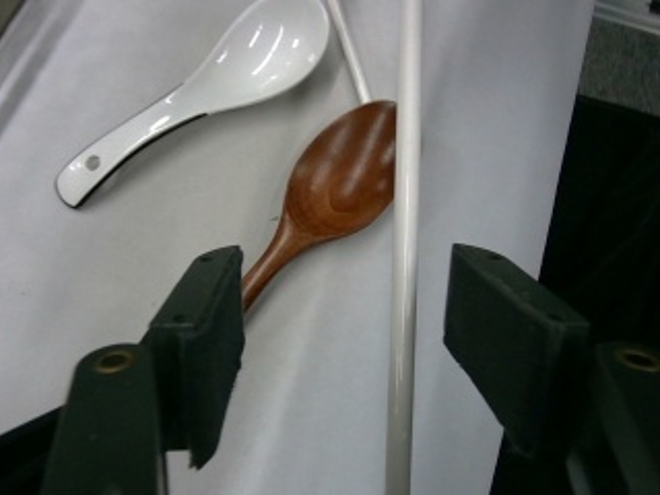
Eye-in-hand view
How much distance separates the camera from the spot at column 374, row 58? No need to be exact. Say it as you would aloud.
Eight inches
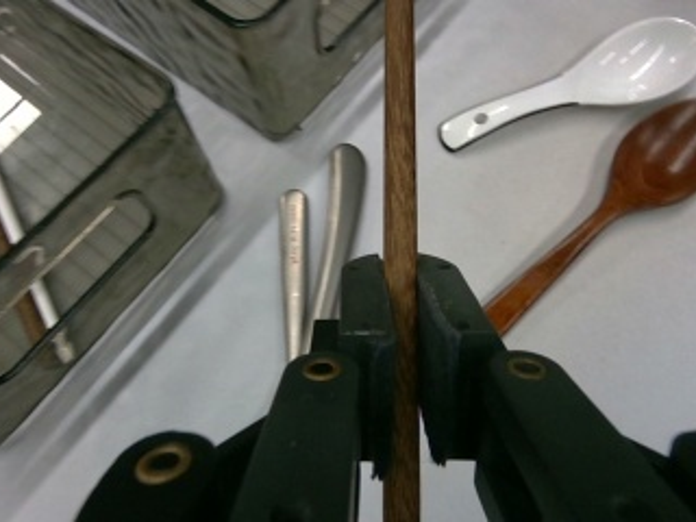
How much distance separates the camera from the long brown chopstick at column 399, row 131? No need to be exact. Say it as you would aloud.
Four inches
